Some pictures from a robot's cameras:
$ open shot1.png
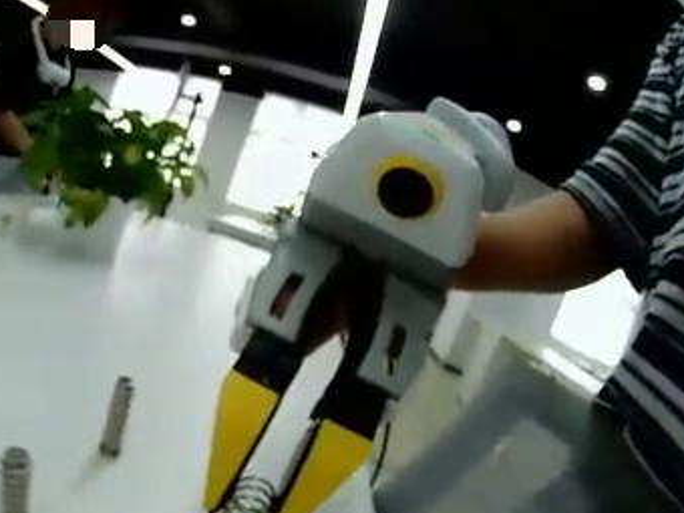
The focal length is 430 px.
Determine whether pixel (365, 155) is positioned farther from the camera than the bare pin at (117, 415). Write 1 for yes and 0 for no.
0
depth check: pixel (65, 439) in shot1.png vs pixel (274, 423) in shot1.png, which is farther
pixel (274, 423) in shot1.png
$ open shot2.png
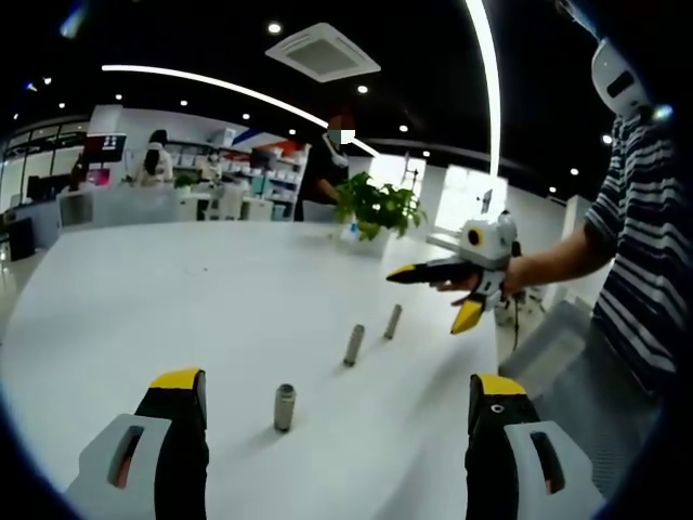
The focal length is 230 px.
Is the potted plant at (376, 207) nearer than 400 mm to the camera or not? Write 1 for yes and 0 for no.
0
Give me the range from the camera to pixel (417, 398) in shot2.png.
about 232 mm
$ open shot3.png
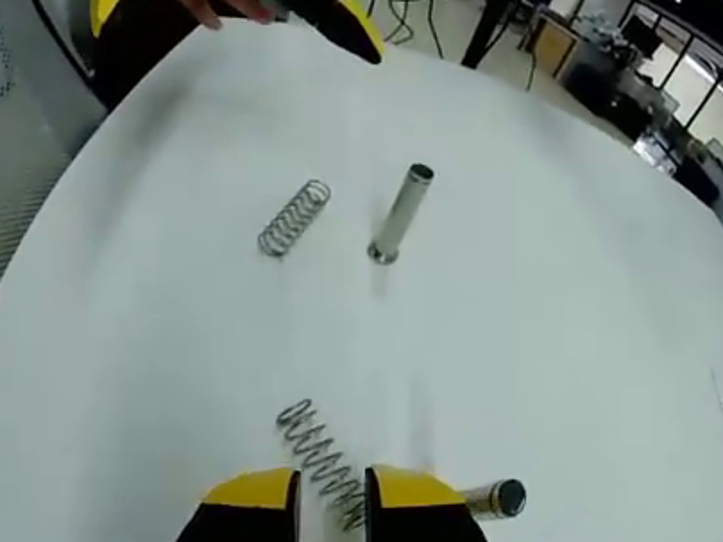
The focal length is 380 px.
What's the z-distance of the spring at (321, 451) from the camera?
about 131 mm
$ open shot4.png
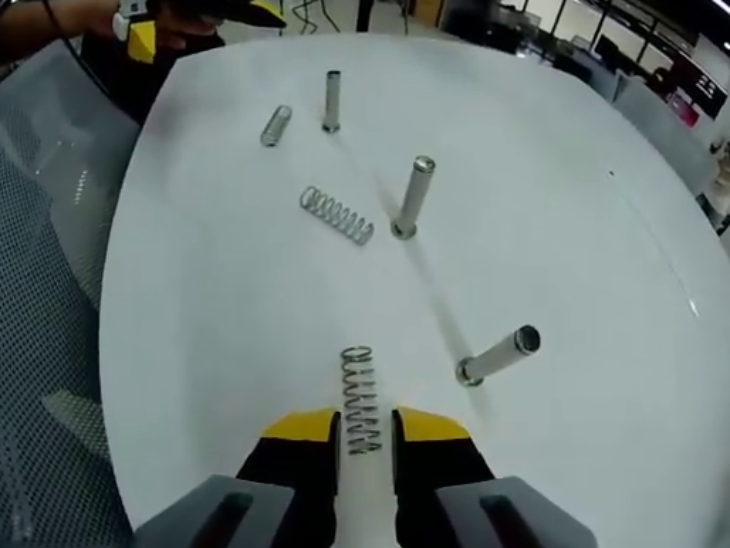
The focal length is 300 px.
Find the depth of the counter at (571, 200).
about 252 mm
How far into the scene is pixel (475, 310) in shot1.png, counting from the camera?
about 4725 mm
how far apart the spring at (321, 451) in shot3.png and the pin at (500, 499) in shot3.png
about 72 mm
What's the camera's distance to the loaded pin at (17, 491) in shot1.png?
about 123 mm
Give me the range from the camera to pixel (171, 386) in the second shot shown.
about 68 mm
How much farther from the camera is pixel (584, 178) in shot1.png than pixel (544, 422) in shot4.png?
222 mm
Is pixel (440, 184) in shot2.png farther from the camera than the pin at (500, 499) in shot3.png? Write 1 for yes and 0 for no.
1
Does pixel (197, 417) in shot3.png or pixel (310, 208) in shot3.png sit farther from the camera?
pixel (310, 208) in shot3.png
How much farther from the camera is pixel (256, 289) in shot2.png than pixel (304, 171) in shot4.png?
206 mm
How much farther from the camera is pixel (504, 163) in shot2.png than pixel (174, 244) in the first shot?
1918 mm
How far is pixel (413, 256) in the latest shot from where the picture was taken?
about 187 mm
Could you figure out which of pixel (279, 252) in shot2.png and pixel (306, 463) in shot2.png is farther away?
pixel (279, 252) in shot2.png
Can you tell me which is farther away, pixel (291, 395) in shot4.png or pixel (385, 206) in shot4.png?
pixel (385, 206) in shot4.png
